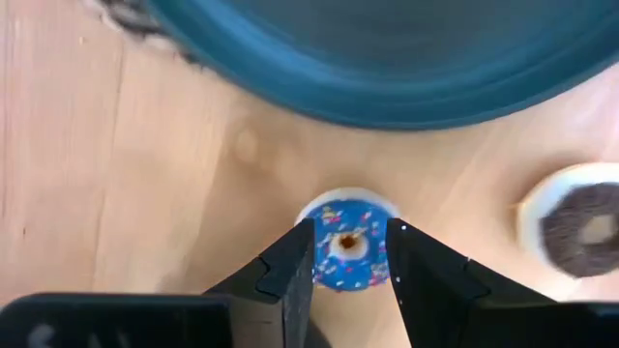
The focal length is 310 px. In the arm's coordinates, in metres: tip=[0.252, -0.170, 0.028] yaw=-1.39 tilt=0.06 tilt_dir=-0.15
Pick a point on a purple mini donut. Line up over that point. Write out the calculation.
Purple mini donut: pixel (345, 242)
Going straight down, the gripper lands at: (335, 206)
Offset right in the picture ≈ 0.005 m
Offset up in the picture ≈ -0.017 m
Picture right, in the arm's axes = (cos(yaw), sin(yaw)) = (cos(-1.39), sin(-1.39)) = (0.180, -0.984)
Picture up, in the arm's axes = (-sin(yaw), cos(yaw)) = (0.984, 0.180)
Move = offset right × picture right + offset up × picture up = 0.005 × (0.180, -0.984) + (-0.017) × (0.984, 0.180) = (-0.016, -0.008) m
Target = tip + move = (0.252, -0.170) + (-0.016, -0.008) = (0.236, -0.178) m
Length of the move = √((-0.016)² + (-0.008)²) = 0.018 m
Lined up before the move (within 0.02 m)? 0.018 < 0.02, so yes
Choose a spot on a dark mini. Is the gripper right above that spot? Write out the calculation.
Dark mini: pixel (585, 217)
Going straight down, the gripper lands at: (335, 206)
Offset right in the picture ≈ 0.110 m
Offset up in the picture ≈ -0.008 m
Picture right, in the arm's axes = (cos(yaw), sin(yaw)) = (cos(-1.39), sin(-1.39)) = (0.180, -0.984)
Picture up, in the arm's axes = (-sin(yaw), cos(yaw)) = (0.984, 0.180)
Move = offset right × picture right + offset up × picture up = 0.110 × (0.180, -0.984) + (-0.008) × (0.984, 0.180) = (0.012, -0.110) m
Target = tip + move = (0.252, -0.170) + (0.012, -0.110) = (0.264, -0.280) m
Length of the move = √(0.012² + (-0.110)²) = 0.111 m
Lined up (within 0.02 m)? 0.111 ≥ 0.02, so no
